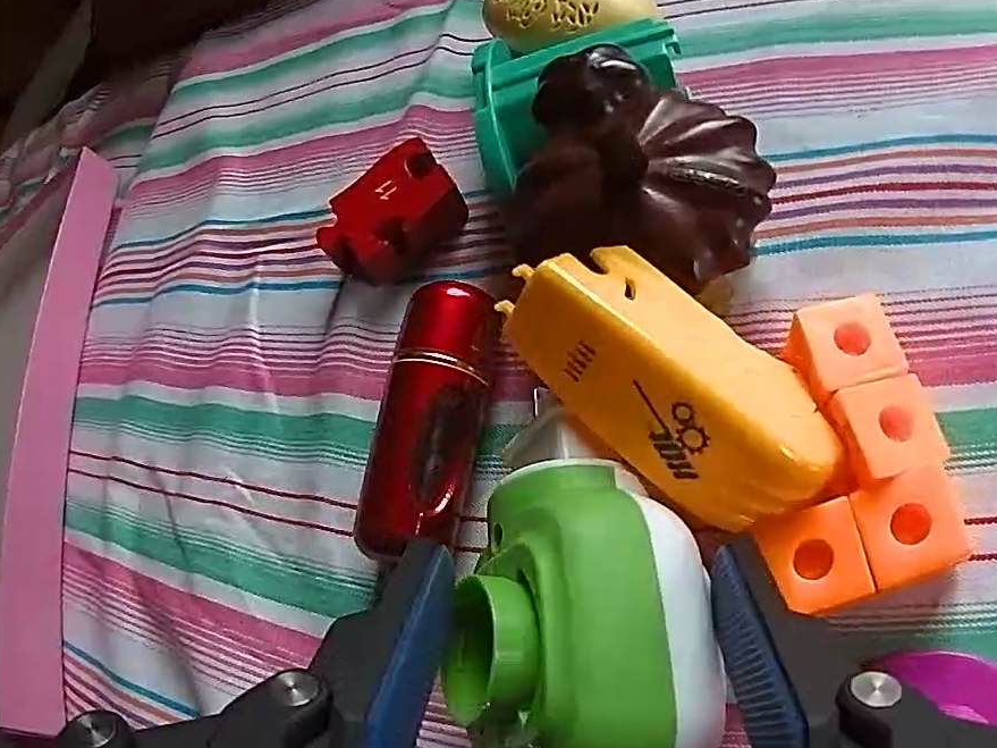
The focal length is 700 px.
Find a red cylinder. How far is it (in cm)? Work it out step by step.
Pixel: (425, 439)
Edge pixels: (379, 411), (479, 433)
Size in the image = sqrt((479 - 379)^2 + (433 - 411)^2) = 102 px
Actual size ≈ 2.5 cm
Depth = focal length * actual size / size in the image = 700 * 2.5 / 102 = 17.2 cm
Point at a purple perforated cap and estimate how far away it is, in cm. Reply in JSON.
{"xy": [962, 686], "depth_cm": 11.0}
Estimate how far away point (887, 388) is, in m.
0.130
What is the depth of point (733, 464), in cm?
12.1
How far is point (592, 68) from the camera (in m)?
0.129
